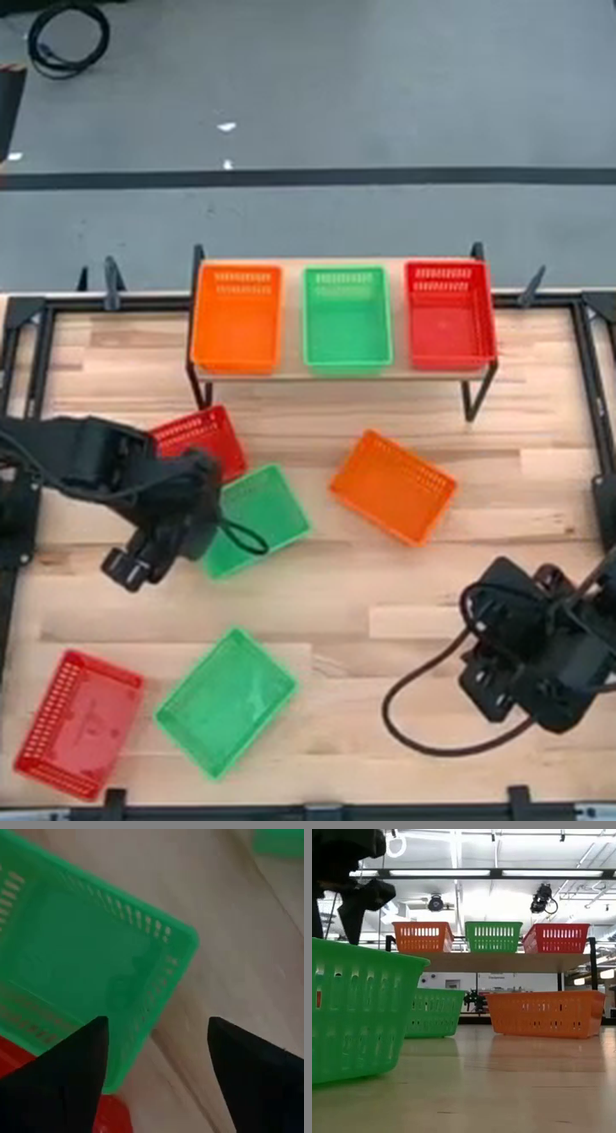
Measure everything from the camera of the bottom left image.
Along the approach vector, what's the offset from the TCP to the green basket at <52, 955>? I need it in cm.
12.0 centimetres
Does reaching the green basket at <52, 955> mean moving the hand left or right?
Left
